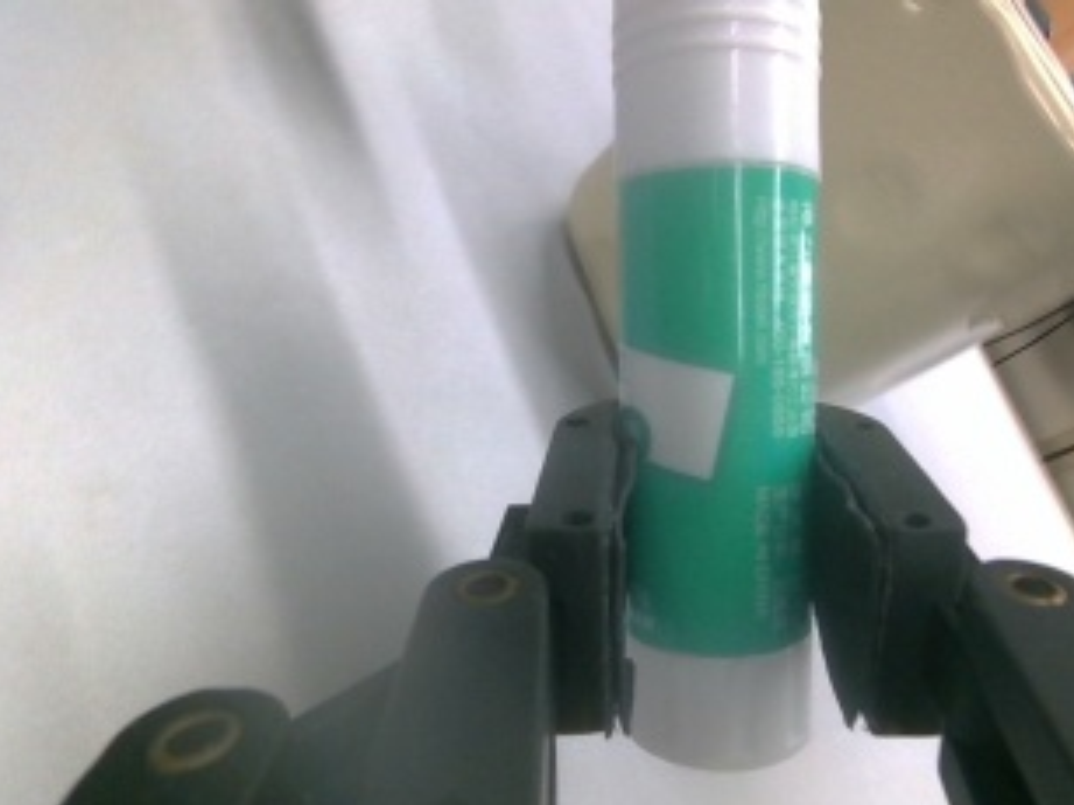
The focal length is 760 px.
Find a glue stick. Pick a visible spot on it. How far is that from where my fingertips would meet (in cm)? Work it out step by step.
Where the fingertips would meet: at (709, 463), depth ≈ 11.2 cm
Glue stick: at (715, 57), depth ≈ 8.3 cm
Ahead = object depth - fingertip depth = 8.3 - 11.2 = -2.9 cm
Right of the fingertips ≈ -0.2 cm
Down from the fingertips ≈ -4.6 cm
Total distance = √(ahead² + right² + down²) = √((-2.9)² + (-0.2)² + (-4.6)²) = 5.4 cm
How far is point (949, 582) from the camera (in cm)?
7.3
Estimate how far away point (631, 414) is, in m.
0.094
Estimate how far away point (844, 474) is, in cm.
8.6
